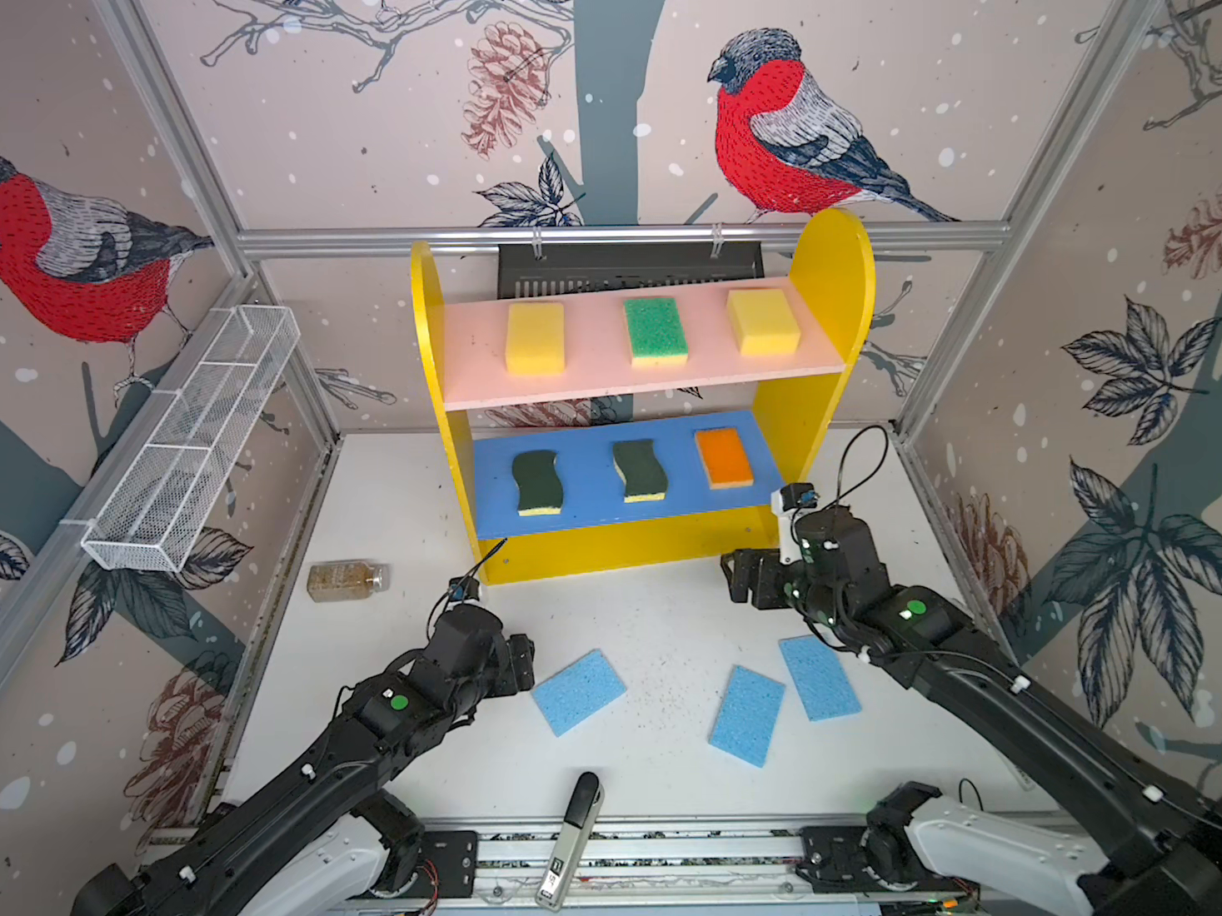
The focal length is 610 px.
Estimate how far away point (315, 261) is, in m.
1.000
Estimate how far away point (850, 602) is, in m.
0.578
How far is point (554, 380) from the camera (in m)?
0.719
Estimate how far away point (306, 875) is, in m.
0.555
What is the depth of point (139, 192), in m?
0.782
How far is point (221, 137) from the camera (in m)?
0.849
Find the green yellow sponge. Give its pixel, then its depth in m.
(656, 340), 0.739 m
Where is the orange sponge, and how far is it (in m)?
(726, 465), 0.967 m
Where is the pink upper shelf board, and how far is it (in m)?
(596, 346), 0.758 m
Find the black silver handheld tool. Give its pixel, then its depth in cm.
(582, 811), 74.5 cm
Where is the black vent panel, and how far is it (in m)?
(525, 271), 0.956 m
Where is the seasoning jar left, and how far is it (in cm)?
(338, 580), 96.1 cm
